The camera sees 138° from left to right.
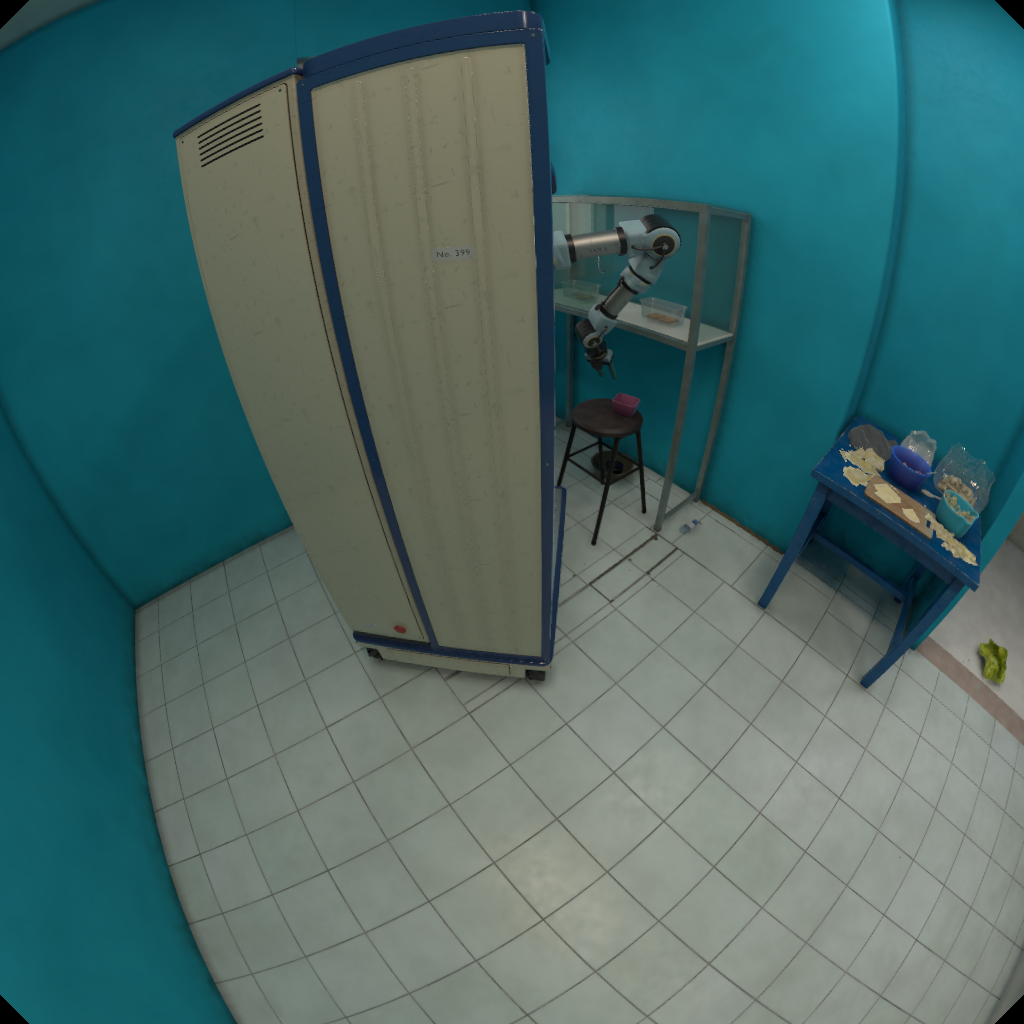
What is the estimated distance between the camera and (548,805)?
0.92m

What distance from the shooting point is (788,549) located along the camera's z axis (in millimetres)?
1147

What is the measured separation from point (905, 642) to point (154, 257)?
270.5 cm

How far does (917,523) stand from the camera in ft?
2.47

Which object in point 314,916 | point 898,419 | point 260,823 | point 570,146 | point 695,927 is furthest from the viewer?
point 570,146

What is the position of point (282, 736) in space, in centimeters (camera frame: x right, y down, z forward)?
(-71.3, 69.7, 105.6)

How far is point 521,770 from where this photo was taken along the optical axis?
3.275ft

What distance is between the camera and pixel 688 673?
46.40 inches

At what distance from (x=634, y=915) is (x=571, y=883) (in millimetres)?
186

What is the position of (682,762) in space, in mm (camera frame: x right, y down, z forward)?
(472, 693, 967)

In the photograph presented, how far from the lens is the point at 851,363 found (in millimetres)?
975

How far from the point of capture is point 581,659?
1.25 metres

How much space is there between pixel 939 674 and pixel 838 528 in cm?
79.5

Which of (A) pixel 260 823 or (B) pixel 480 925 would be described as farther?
(A) pixel 260 823

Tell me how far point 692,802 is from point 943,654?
128.2cm

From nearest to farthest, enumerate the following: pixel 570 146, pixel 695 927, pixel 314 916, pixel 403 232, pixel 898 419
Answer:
pixel 403 232 < pixel 695 927 < pixel 314 916 < pixel 898 419 < pixel 570 146

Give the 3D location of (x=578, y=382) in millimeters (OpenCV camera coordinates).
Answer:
(346, -674, 2121)

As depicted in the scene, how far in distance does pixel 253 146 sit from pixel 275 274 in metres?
0.21

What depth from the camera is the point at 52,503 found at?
954 millimetres

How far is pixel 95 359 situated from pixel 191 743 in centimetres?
137.3

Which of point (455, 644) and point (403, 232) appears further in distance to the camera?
point (455, 644)

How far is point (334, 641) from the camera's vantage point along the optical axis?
133.4 centimetres

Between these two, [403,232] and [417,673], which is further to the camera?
[417,673]
